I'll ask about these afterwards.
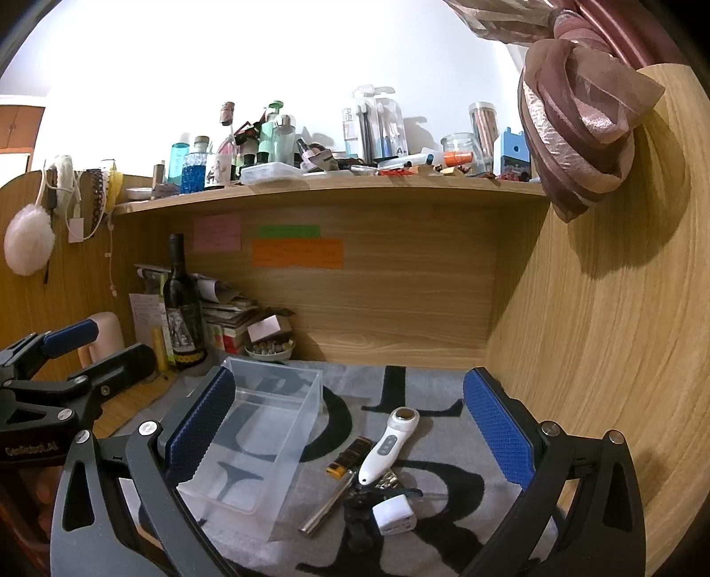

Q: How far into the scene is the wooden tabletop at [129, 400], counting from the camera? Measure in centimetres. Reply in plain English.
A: 36.7 centimetres.
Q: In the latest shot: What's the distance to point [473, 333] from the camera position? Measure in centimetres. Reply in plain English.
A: I'd estimate 53.6 centimetres.
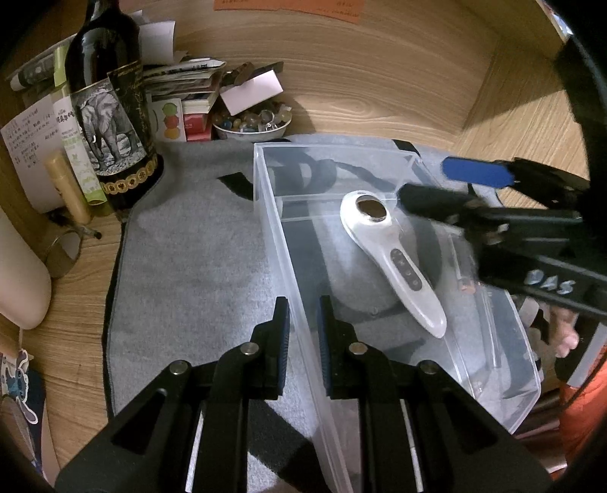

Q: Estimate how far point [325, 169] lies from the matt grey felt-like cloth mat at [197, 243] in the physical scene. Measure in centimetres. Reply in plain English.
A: I get 13.2 centimetres.
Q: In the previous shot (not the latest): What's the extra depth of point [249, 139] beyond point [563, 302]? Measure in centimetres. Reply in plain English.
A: It's 23.5 centimetres deeper.
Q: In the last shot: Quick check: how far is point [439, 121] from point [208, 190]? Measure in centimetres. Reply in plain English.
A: ~47.0 centimetres
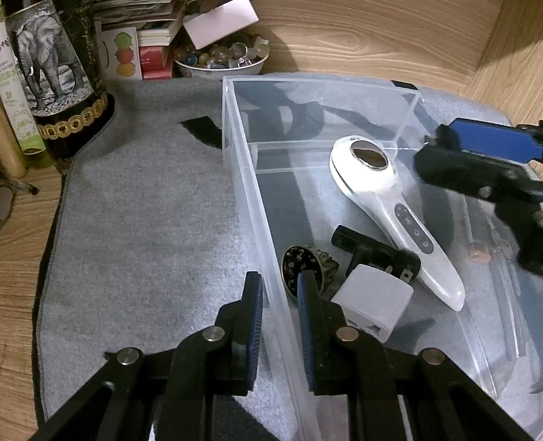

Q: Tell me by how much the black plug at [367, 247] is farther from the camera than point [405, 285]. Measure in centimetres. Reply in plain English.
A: 2.7 centimetres more distance.
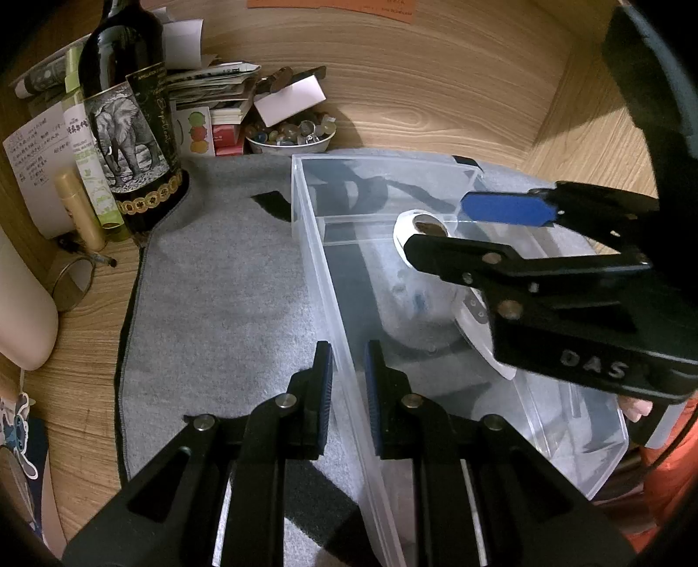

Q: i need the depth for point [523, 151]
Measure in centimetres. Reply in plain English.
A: Its depth is about 40.9 centimetres.
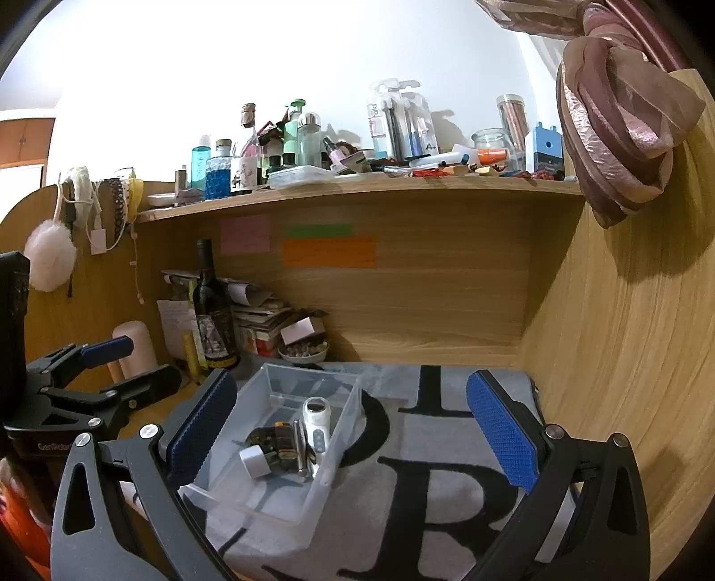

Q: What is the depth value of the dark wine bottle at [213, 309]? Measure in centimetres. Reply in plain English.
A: It's roughly 45.6 centimetres from the lens.
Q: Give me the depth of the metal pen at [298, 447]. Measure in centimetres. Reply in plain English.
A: It's roughly 31.3 centimetres from the lens.
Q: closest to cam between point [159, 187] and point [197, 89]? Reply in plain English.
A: Point [159, 187] is nearer the lens.
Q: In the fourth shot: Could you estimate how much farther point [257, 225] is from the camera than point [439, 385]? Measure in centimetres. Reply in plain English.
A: Approximately 5.5 centimetres.
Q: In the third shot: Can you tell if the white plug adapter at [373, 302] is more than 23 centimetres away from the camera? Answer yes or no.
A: no
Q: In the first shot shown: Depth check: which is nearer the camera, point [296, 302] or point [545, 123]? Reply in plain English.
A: The nearer one is point [545, 123].
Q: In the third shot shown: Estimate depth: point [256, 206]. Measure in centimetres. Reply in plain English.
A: About 10.9 centimetres from the camera.
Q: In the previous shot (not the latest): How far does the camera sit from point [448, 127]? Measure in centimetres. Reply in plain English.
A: Point [448, 127] sits about 36.2 centimetres away.
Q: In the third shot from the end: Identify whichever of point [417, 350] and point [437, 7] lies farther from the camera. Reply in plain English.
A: Point [437, 7] is further.
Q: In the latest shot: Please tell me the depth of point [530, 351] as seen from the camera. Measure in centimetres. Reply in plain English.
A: It's about 43.9 centimetres away.
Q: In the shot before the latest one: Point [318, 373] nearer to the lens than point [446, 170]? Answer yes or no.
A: yes
